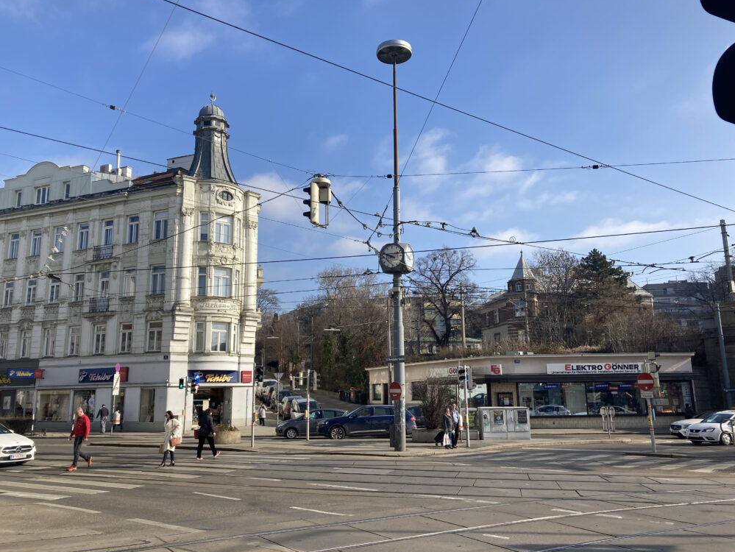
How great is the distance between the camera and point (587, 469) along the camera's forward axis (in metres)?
15.2

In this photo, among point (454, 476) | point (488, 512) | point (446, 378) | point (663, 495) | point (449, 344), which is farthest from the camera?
point (449, 344)

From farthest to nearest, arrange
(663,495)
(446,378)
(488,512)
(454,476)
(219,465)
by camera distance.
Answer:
(446,378) → (219,465) → (454,476) → (663,495) → (488,512)

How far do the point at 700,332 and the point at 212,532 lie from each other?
146 ft

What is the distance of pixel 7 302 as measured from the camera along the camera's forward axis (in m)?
40.5

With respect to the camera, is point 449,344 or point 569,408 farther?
point 449,344

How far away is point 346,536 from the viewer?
746cm

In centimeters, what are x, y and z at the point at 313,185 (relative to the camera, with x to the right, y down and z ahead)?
(-139, -234, 1487)

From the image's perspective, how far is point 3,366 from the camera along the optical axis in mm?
39465

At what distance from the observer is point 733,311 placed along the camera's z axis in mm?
38681

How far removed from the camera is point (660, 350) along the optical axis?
4195cm

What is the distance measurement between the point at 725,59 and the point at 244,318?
36049mm

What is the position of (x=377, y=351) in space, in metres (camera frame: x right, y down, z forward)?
(1.02, 7.48, 56.99)

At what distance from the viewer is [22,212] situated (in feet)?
133

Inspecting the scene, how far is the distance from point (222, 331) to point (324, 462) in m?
20.1

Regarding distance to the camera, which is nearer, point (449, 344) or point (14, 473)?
point (14, 473)

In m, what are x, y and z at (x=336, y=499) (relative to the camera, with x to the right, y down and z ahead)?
(-0.56, 4.04, 10.39)

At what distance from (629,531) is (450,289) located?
4510 centimetres

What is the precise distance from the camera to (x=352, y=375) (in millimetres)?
54267

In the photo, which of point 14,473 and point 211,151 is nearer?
point 14,473

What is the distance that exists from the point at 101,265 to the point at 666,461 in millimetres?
33724

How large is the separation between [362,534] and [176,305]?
29.3 metres

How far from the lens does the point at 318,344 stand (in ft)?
232
